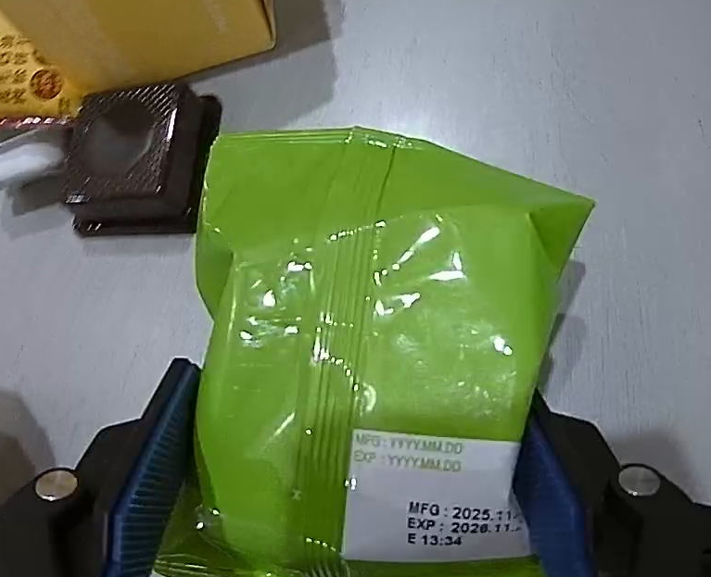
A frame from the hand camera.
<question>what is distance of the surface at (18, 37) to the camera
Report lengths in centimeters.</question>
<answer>I'd say 19.0 centimeters.</answer>
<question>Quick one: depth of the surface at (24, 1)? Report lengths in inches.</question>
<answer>Around 5.9 inches.</answer>
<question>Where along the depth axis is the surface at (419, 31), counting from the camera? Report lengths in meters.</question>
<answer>About 0.195 meters from the camera.</answer>
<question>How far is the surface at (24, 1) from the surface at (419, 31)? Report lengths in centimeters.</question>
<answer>It comes to 14.2 centimeters.</answer>
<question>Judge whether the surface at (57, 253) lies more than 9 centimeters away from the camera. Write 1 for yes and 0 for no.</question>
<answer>1</answer>
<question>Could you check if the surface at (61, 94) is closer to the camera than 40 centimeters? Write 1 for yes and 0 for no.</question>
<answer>1</answer>
